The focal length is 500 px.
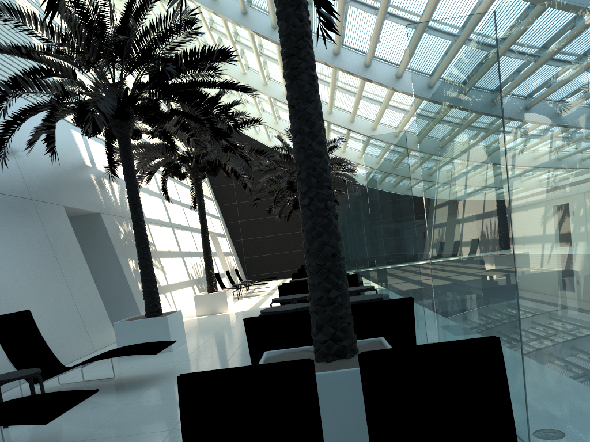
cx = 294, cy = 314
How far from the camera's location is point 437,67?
2948mm

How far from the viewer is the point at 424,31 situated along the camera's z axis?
2926 millimetres

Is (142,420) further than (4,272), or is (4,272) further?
(4,272)

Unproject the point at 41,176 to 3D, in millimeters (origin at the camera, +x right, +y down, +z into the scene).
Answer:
(-5430, -2962, 10772)

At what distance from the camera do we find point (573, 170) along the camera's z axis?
2.27 meters

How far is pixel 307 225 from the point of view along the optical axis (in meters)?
3.58

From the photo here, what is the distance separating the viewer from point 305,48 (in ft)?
11.4

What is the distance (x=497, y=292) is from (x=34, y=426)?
4727mm

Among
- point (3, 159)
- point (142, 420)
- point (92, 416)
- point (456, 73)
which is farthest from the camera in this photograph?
point (3, 159)

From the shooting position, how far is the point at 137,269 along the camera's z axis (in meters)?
14.5

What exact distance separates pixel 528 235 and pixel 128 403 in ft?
15.0

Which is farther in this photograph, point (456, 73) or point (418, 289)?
point (418, 289)

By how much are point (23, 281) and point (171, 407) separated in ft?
16.8

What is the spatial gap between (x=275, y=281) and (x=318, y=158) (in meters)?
28.9

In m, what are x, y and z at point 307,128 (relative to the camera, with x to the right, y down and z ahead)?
(0.09, -1.30, 3.50)

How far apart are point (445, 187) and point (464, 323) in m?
0.84

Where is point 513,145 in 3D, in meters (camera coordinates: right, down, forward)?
(1.25, -0.96, 2.87)

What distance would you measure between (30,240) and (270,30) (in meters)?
9.45

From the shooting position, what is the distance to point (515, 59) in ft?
8.89

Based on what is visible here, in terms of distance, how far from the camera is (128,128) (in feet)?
30.2

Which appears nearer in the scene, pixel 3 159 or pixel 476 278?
pixel 476 278

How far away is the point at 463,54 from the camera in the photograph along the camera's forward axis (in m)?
2.93

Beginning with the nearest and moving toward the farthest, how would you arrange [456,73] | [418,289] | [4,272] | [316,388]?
[316,388]
[456,73]
[418,289]
[4,272]
